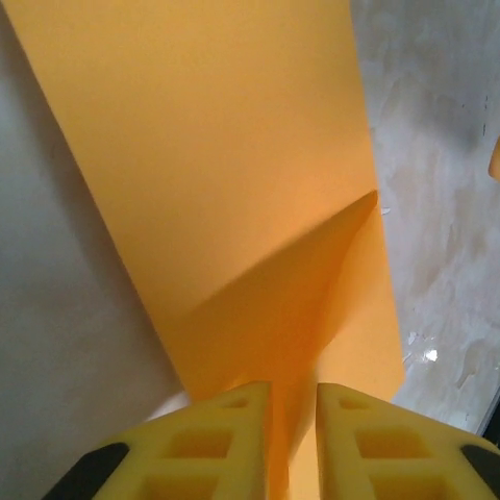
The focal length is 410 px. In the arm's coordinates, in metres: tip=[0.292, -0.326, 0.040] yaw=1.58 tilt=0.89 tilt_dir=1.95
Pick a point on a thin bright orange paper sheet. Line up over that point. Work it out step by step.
Thin bright orange paper sheet: at (210, 117)
Where the gripper would land: (237, 376)
Gap right in the picture ≈ -0.005 m
Gap up in the picture ≈ 0.065 m
Picture right, in the arm's axes = (cos(yaw), sin(yaw)) = (cos(1.58), sin(1.58)) = (-0.009, 1.000)
Picture up, in the arm's axes = (-sin(yaw), cos(yaw)) = (-1.000, -0.009)
Move = gap right × picture right + gap up × picture up = -0.005 × (-0.009, 1.000) + 0.065 × (-1.000, -0.009) = (-0.065, -0.006) m
Target = tip + move = (0.292, -0.326) + (-0.065, -0.006) = (0.227, -0.332) m
Distance to move = √((-0.065)² + (-0.006)²) = 0.065 m
Lined up to begin with (within 0.02 m)? 0.065 ≥ 0.02, so no
